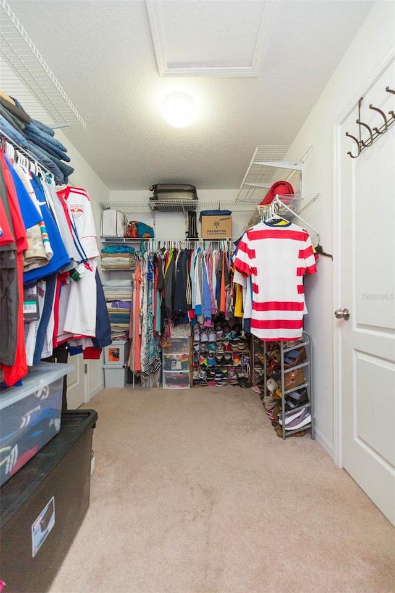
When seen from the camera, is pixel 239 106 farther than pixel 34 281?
Yes

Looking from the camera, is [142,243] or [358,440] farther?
[142,243]

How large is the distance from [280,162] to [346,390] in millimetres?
1672

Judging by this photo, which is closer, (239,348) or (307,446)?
(307,446)

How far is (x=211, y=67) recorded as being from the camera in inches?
56.8

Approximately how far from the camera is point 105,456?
5.03 feet

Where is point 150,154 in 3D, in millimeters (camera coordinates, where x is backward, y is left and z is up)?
(-2359, 461, 1401)

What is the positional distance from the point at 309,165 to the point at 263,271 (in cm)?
92

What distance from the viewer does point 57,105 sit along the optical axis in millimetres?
1470

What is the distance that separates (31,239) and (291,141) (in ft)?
7.50

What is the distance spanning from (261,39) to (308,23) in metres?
0.24

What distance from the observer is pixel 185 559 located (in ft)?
3.03

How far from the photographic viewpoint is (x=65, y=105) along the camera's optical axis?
150 centimetres

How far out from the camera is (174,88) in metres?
1.63

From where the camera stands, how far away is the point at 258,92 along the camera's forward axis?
5.43 ft

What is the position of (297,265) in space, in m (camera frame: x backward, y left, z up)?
(-1.67, -0.70, 0.22)

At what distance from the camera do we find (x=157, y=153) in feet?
7.68

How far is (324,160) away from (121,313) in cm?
237

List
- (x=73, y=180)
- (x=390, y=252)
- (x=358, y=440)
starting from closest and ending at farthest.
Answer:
(x=390, y=252)
(x=358, y=440)
(x=73, y=180)

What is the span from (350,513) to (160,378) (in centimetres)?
209

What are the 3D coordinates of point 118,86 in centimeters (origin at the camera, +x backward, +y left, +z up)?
(-161, 54, 142)

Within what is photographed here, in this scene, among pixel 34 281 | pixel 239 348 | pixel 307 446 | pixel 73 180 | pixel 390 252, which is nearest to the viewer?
pixel 34 281

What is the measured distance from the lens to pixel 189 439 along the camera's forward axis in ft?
5.69
